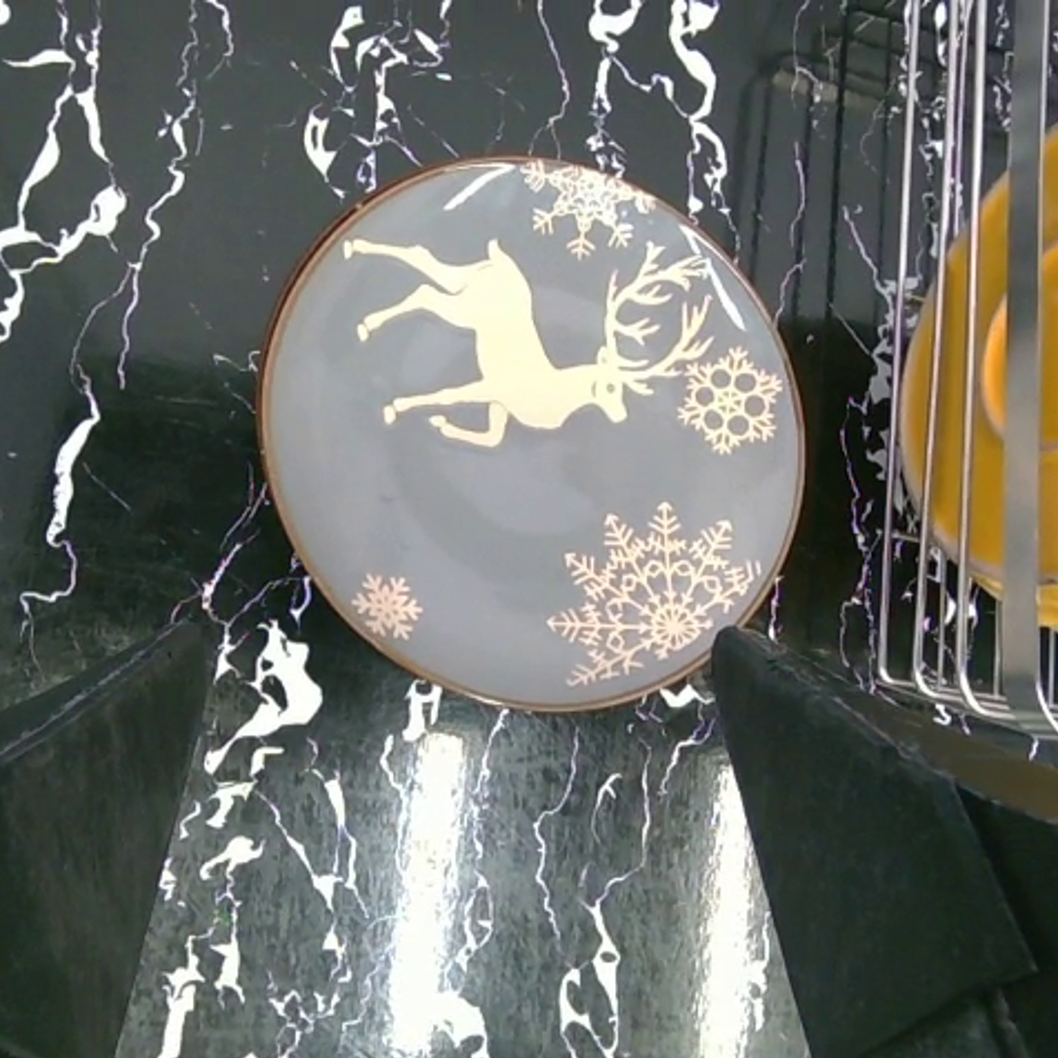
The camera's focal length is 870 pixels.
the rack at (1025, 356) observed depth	29 centimeters
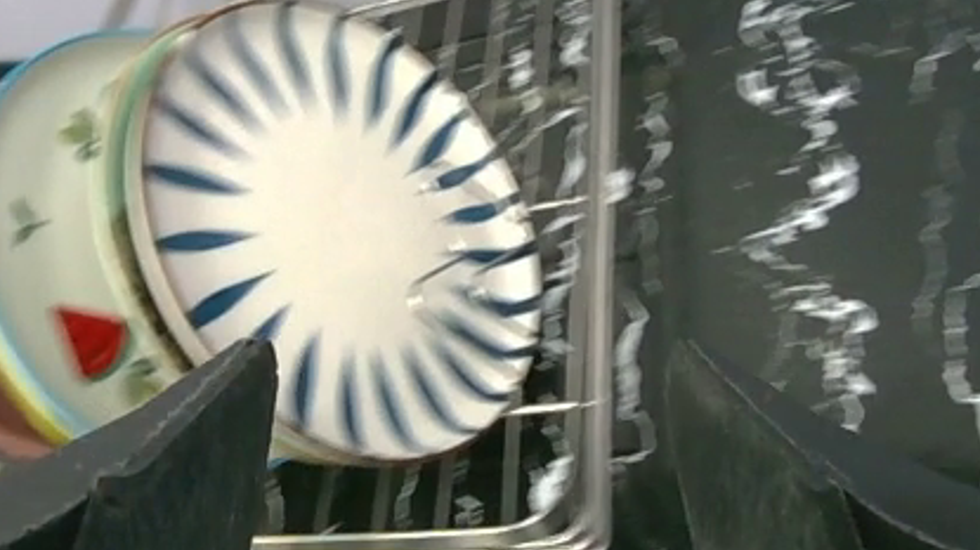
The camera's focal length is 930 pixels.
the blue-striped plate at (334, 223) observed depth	38 centimeters
